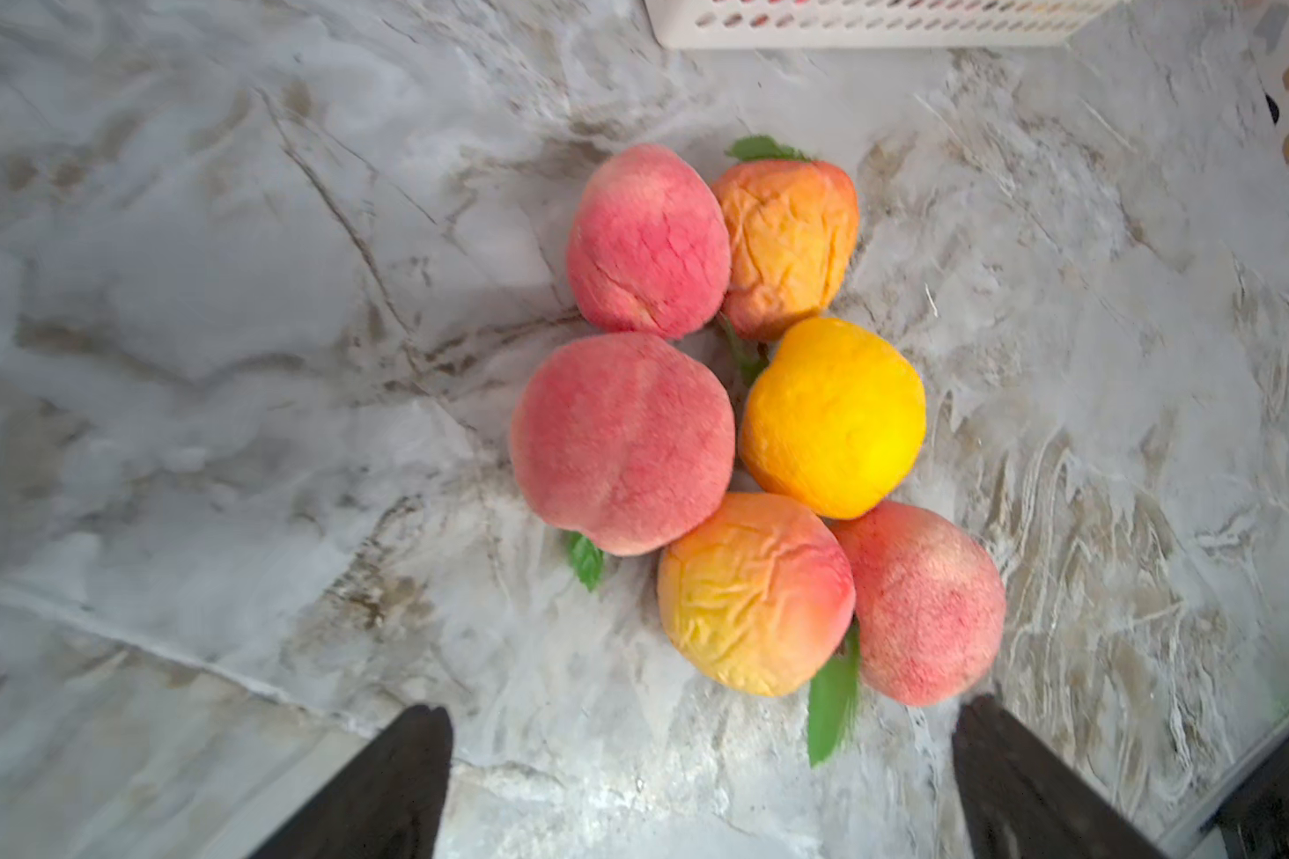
So how far away from us is the round pink-blushed peach at (621, 437) in this picture?
Answer: Estimated at 17.4 centimetres.
How broad is the round pink-blushed peach at (621, 437)?
Answer: Something like 6.9 centimetres.
So how far away from us is the speckled pink peach at (651, 239) in this picture?
Answer: It's 19.3 centimetres away.
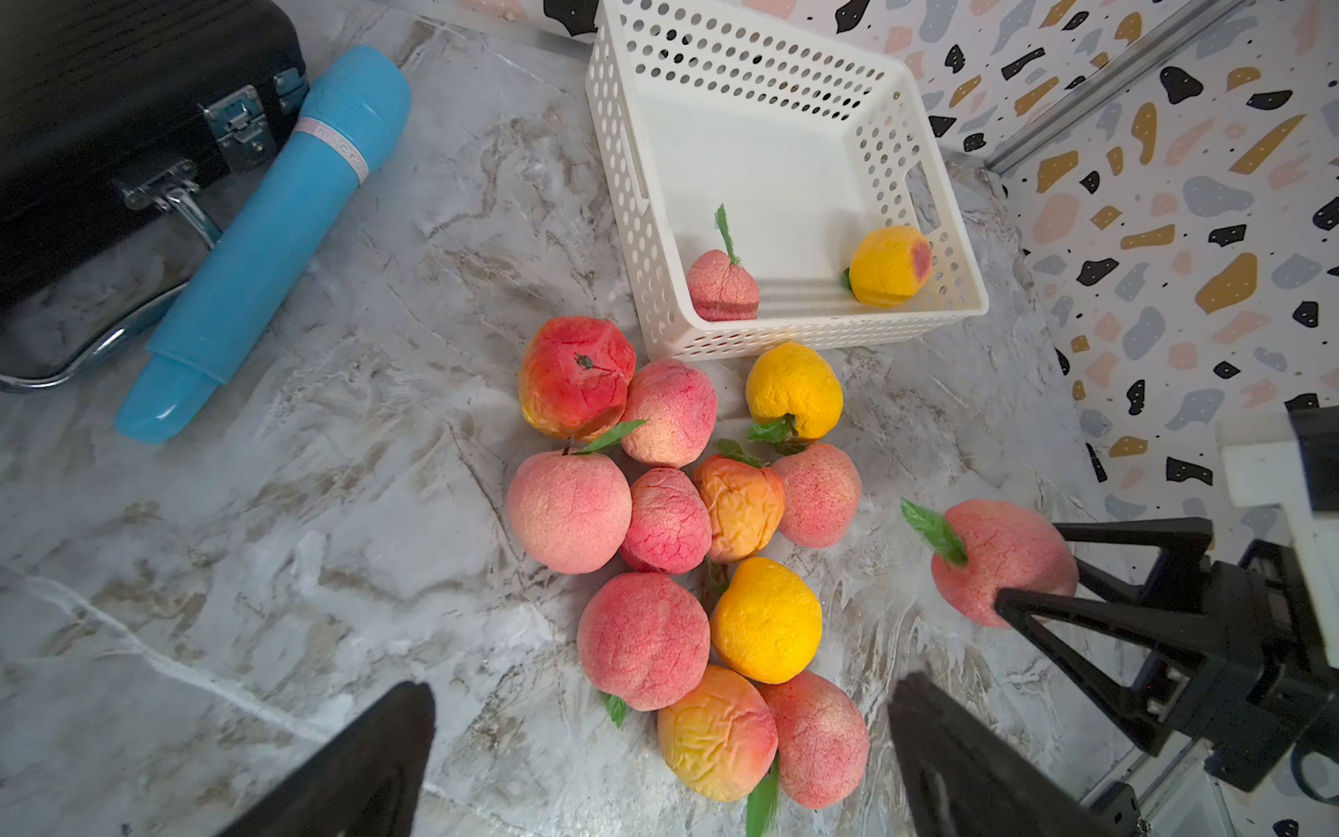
So how far away from us is the peach at (718, 730) in this picture?
Answer: Estimated at 25.8 centimetres.
So how far away from us is the white basket at (746, 114) in this picture?
Answer: It's 46.0 centimetres away.
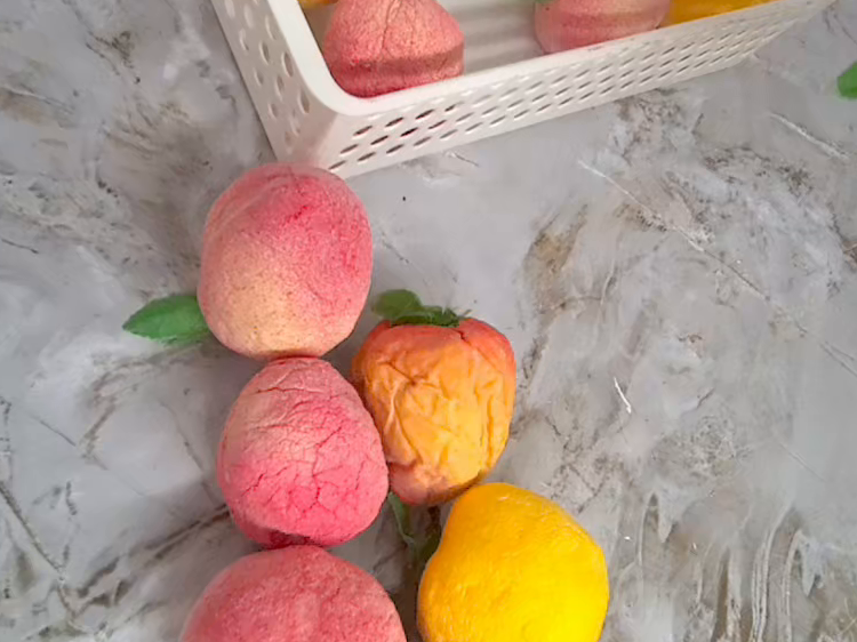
So how far away from us is the speckled pink peach at (304, 482) in this picture?
Answer: Estimated at 24.6 centimetres.
